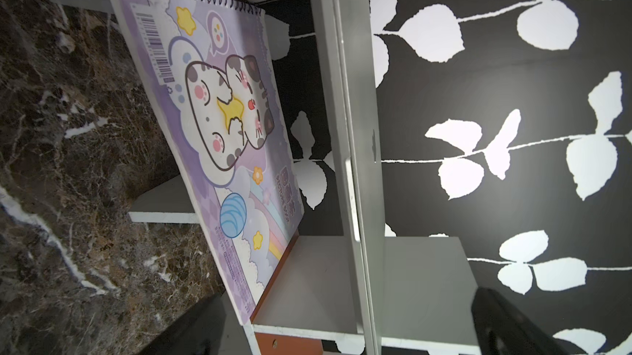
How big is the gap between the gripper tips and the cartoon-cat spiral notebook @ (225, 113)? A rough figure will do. Approximately 20 cm.
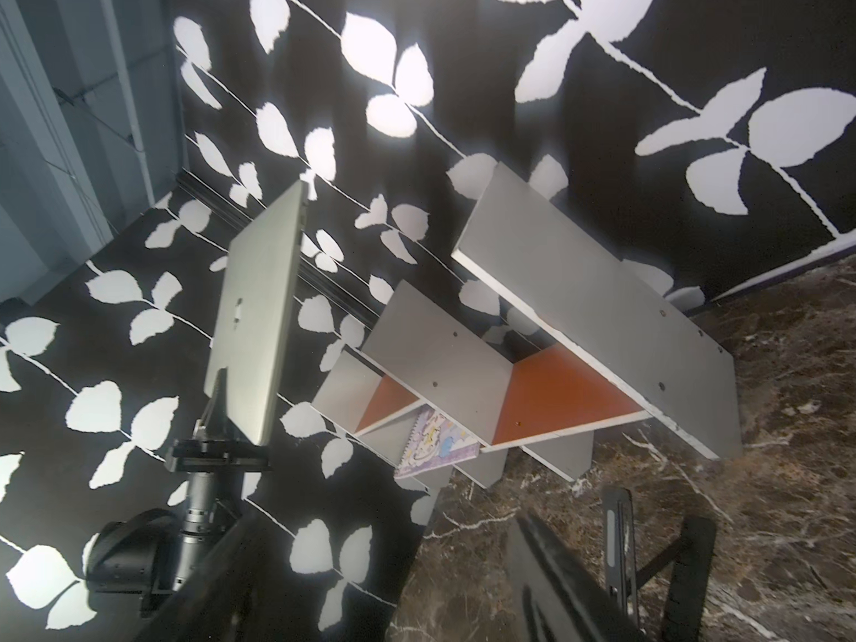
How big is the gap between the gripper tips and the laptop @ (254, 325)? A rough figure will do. Approximately 28 cm.
